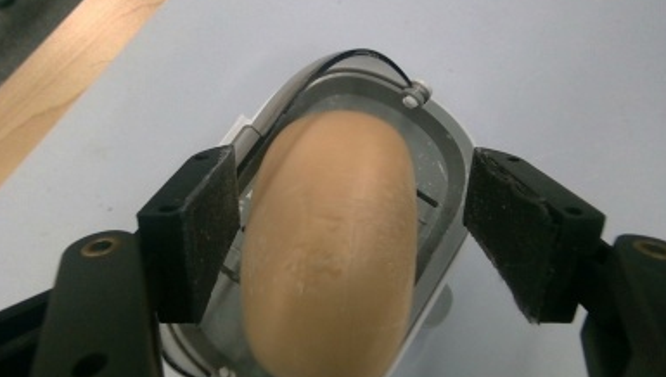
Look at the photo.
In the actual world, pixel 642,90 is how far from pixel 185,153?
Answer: approx. 23.1 centimetres
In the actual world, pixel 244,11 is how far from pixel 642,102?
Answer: approx. 21.0 centimetres
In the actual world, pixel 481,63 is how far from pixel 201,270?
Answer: approx. 17.5 centimetres
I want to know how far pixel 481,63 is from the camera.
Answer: approx. 19.2 centimetres
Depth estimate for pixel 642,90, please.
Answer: approx. 18.7 centimetres
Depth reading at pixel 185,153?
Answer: approx. 18.7 centimetres
